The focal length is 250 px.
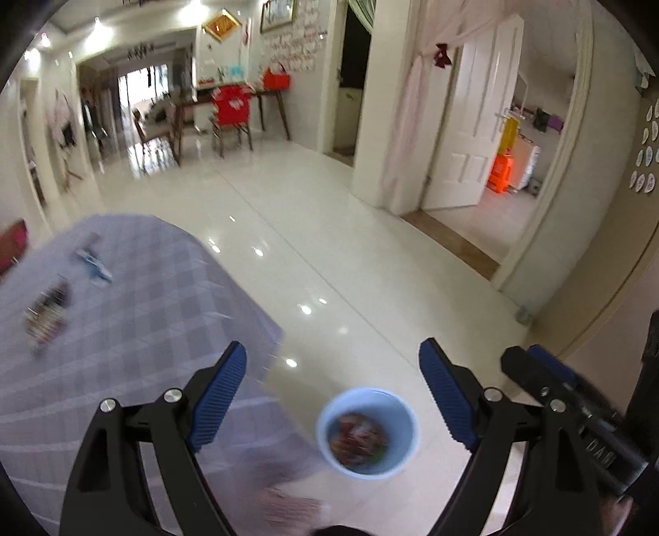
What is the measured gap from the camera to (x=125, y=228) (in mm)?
260

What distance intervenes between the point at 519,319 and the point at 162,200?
266.6 centimetres

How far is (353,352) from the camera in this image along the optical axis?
0.962 meters

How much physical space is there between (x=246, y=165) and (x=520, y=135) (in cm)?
332.1

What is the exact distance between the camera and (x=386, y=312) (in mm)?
1117

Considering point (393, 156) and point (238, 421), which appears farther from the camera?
point (393, 156)

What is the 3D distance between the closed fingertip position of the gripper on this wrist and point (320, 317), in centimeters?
94.7

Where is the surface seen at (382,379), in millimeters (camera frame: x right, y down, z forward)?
(193, 391, 888)

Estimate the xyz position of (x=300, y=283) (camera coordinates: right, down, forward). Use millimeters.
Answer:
(-146, 38, 1194)

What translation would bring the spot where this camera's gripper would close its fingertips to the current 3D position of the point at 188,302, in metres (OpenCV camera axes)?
(-0.129, -0.011, 0.070)

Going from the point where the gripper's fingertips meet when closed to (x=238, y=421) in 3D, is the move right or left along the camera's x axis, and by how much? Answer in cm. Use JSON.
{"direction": "left", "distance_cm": 7.4}

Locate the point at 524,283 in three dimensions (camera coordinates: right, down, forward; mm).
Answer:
(1102, 44, 1143)

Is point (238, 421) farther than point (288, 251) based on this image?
No

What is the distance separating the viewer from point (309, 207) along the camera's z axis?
1701mm

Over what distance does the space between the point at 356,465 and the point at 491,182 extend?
3.229 m

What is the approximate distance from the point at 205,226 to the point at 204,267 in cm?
142.4

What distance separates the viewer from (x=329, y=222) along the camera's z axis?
1.587 m

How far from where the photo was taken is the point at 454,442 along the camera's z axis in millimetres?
706

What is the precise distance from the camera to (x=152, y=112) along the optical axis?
10.183 feet

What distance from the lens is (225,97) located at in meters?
1.924

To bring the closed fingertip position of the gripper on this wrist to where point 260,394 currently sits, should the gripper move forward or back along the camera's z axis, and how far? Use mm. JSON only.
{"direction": "forward", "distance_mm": 78}

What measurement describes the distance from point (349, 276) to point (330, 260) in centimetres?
14.0

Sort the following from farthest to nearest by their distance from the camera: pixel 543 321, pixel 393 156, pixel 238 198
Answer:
pixel 238 198
pixel 393 156
pixel 543 321

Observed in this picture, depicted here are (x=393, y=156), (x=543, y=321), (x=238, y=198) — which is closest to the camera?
(x=543, y=321)

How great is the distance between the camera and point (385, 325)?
41.90 inches

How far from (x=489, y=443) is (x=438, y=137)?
1856 millimetres

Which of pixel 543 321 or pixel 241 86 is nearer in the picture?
pixel 543 321
